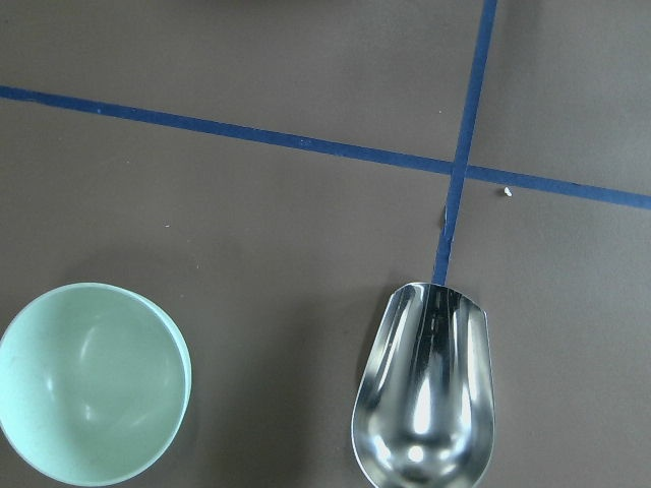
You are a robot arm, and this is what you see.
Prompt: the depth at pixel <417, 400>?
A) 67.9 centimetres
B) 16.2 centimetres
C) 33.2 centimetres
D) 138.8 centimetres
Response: C

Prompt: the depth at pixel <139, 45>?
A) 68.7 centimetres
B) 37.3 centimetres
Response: B

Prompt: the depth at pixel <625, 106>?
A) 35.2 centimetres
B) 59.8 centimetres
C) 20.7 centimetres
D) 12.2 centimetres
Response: A

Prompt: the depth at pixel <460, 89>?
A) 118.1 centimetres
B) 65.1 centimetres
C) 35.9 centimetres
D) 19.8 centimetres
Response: C

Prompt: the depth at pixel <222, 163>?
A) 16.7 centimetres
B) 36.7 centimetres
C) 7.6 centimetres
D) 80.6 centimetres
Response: B

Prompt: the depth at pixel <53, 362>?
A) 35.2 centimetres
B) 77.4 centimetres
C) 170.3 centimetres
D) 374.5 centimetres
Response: A

